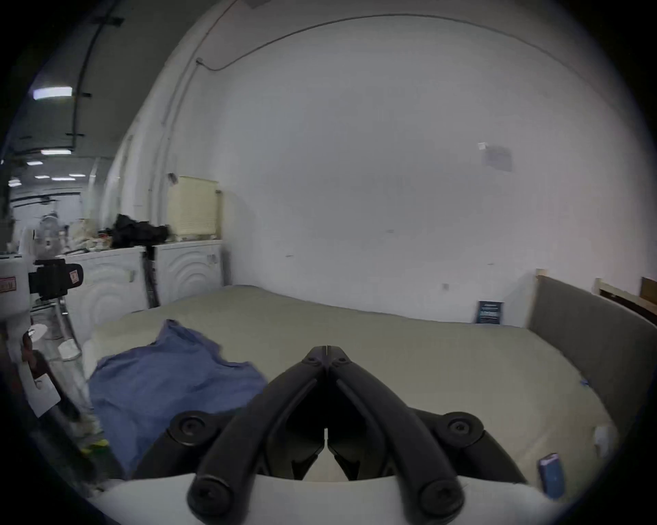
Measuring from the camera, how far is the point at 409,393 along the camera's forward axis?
44.1 centimetres

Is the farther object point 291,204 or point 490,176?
point 291,204

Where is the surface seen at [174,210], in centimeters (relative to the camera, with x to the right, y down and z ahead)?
(-118.6, -40.4, 115.6)

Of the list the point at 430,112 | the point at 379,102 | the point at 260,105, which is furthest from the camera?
the point at 260,105

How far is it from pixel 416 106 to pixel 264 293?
1.60m

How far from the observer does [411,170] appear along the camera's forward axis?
96.9cm

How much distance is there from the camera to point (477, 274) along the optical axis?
2.925 feet

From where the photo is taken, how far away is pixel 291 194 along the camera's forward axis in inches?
49.79

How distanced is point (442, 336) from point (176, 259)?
160.0cm

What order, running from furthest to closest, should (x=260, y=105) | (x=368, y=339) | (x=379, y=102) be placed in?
(x=260, y=105)
(x=379, y=102)
(x=368, y=339)

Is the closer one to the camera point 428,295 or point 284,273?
point 428,295

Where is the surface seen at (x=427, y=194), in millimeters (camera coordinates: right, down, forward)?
(556, -380, 955)

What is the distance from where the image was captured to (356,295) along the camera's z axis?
116.7cm

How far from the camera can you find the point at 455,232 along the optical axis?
92.2 centimetres

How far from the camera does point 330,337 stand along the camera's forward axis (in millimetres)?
773

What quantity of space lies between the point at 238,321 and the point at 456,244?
3.934 ft

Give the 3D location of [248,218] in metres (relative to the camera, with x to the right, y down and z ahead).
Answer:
(-0.631, -0.353, 1.430)

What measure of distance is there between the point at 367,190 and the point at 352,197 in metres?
0.10

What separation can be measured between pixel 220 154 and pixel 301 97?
0.93 metres

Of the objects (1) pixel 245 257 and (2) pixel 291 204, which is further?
(1) pixel 245 257

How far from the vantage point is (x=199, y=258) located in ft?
4.01

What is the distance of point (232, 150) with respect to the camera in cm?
143.5

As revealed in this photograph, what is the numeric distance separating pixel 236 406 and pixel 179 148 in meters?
2.44
